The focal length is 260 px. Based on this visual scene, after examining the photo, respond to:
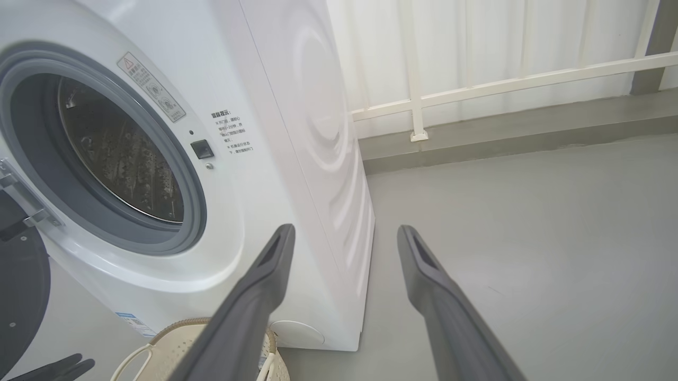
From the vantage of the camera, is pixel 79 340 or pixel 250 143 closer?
pixel 250 143

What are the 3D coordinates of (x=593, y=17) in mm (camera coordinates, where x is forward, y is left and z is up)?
(863, -902, 686)

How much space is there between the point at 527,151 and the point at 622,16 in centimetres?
55.9

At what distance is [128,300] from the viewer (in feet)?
1.864

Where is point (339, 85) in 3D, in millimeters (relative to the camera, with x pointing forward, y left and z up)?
(573, 0, 276)

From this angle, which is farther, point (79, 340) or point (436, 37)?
point (436, 37)

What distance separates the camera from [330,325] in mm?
473

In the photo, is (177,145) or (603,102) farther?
(603,102)

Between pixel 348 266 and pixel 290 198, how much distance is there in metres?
0.252

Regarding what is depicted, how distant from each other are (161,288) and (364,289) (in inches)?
16.86

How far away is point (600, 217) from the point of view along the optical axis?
660 millimetres

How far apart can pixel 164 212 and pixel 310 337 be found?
1.317 ft

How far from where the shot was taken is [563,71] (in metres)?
0.977

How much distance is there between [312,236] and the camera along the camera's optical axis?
1.208ft

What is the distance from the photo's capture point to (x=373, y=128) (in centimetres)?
126.2

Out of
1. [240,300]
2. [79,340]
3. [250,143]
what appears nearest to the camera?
[240,300]

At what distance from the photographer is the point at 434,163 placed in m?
1.107

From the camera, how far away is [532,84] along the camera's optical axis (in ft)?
3.326

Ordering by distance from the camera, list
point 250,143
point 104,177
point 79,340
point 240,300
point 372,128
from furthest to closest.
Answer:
point 372,128 > point 79,340 > point 104,177 > point 250,143 > point 240,300

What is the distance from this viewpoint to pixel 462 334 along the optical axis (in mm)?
65

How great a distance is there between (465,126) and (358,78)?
0.532 metres

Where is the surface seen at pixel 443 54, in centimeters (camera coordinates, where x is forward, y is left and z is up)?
(102.1, -41.3, 62.2)

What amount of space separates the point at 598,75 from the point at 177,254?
4.956 ft
